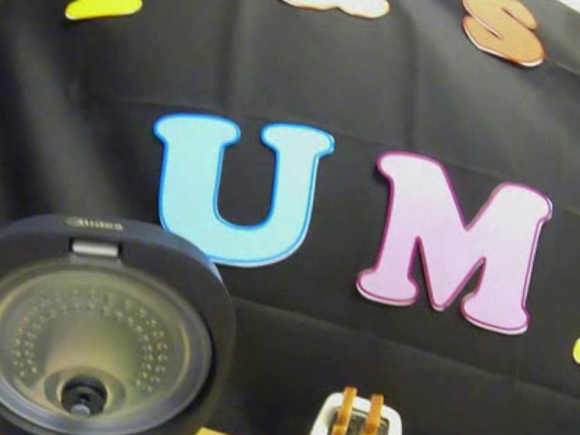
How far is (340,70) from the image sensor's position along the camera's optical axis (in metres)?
0.839

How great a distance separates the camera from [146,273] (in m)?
0.290

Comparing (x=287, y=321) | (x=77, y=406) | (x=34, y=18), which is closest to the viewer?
(x=77, y=406)

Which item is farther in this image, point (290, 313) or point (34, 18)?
point (34, 18)

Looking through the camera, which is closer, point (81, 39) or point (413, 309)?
point (413, 309)

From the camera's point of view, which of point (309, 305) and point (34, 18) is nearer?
point (309, 305)

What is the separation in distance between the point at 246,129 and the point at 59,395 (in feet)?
2.102

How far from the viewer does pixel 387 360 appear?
0.764 m

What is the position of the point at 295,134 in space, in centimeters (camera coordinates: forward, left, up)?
(82.8, -2.0, 17.6)

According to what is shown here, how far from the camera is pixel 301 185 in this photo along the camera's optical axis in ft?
2.672

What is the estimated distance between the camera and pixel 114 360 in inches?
12.72

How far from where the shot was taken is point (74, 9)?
0.871 metres

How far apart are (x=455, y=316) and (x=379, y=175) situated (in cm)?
30.9

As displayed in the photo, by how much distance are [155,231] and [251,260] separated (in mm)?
498

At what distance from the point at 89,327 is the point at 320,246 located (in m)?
0.533

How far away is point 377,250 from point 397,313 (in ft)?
0.417

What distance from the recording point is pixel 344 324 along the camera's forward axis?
2.540ft

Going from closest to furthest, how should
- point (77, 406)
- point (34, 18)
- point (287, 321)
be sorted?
point (77, 406)
point (287, 321)
point (34, 18)

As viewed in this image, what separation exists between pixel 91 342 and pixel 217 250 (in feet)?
1.595

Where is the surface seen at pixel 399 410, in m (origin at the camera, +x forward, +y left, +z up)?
(0.749, -0.231, -0.375)

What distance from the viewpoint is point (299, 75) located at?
0.842 meters

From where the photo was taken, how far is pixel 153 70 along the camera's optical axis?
2.810 feet

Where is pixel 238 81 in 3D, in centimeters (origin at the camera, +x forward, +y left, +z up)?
(84.3, 7.5, 30.4)
